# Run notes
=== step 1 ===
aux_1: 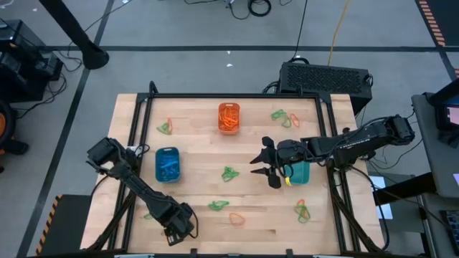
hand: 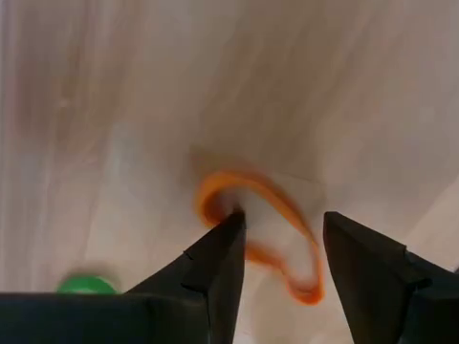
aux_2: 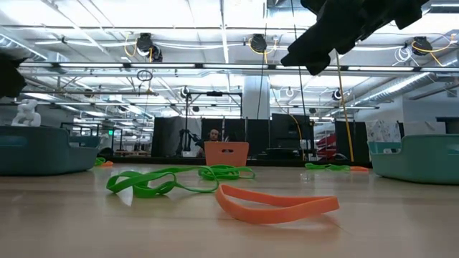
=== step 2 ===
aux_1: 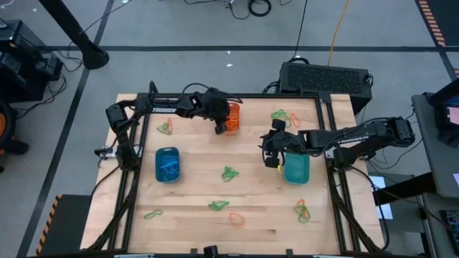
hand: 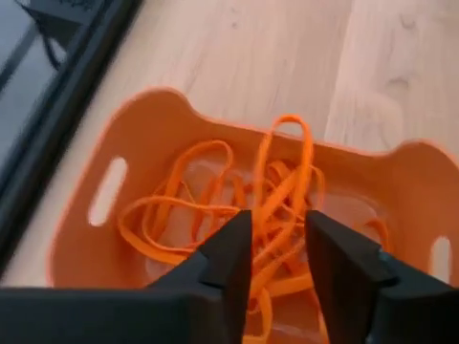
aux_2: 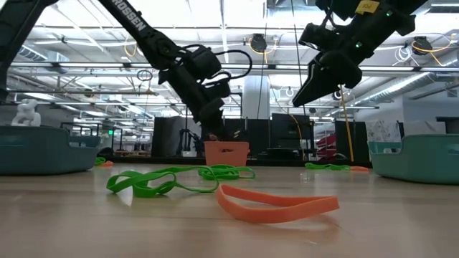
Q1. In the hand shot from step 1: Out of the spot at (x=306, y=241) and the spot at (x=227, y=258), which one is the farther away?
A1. the spot at (x=306, y=241)

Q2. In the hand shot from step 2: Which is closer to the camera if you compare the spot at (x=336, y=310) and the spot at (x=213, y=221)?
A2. the spot at (x=336, y=310)

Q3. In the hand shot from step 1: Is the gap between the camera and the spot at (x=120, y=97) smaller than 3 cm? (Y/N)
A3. N

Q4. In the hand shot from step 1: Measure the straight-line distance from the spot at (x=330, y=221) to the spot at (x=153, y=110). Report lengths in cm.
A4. around 6.1 cm

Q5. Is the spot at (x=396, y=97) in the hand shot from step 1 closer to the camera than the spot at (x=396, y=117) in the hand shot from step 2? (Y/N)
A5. Y

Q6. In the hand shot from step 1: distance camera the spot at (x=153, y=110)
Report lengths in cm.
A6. around 8.3 cm

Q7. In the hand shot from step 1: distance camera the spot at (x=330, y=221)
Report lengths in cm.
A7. around 9.3 cm

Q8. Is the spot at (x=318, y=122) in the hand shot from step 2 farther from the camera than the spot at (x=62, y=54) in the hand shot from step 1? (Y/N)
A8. Y

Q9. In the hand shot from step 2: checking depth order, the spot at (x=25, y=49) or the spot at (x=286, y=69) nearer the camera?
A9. the spot at (x=286, y=69)

